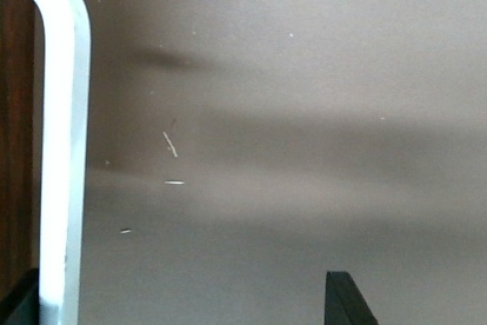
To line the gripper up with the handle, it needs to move 1.3 in to the left.
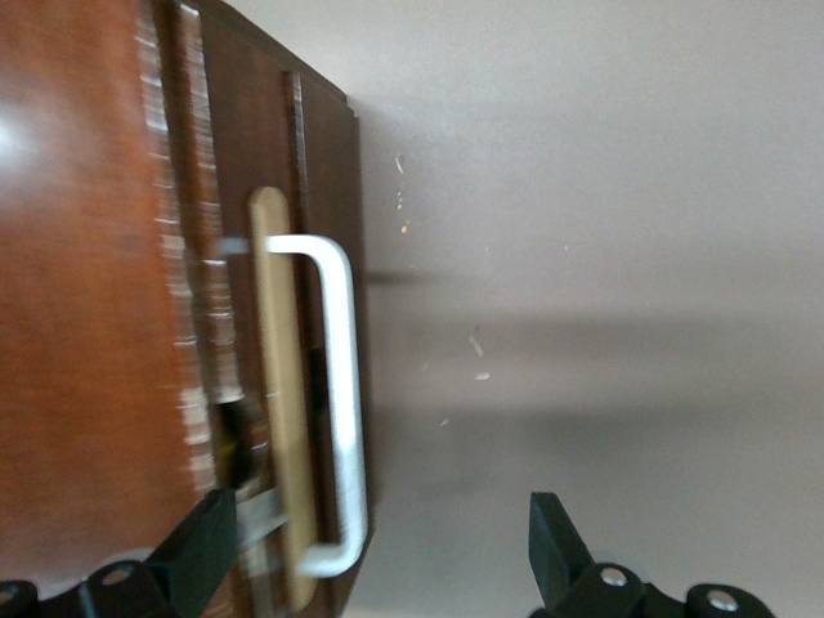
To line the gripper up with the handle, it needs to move 1.3 in to the left.
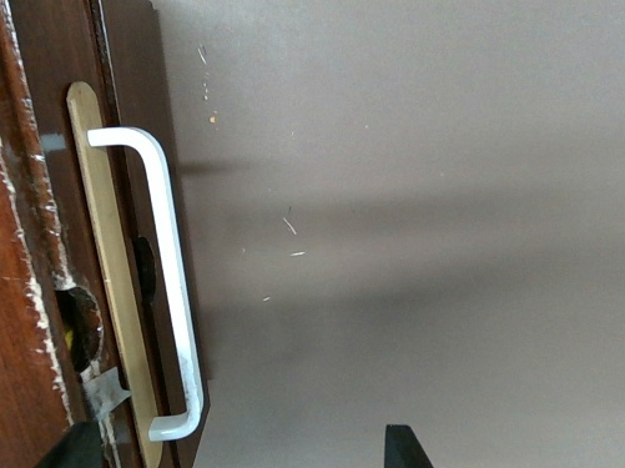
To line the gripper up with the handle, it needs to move 2.0 in to the left.
